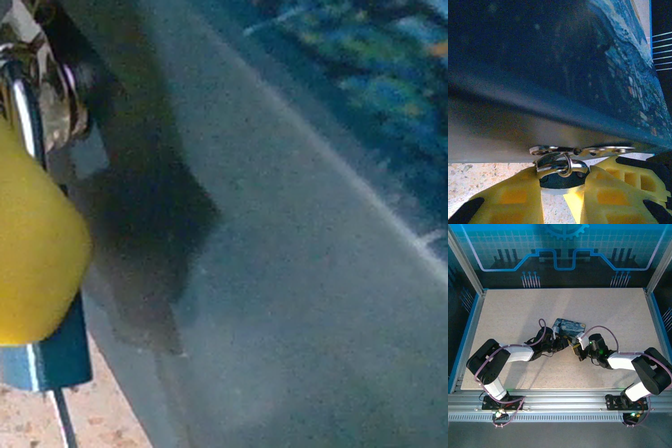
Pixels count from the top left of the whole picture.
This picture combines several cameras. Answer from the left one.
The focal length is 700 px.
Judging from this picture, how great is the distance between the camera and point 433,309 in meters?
0.047

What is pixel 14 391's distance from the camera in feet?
0.497

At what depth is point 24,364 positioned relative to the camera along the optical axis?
0.270 ft

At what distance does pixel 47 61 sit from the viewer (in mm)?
96
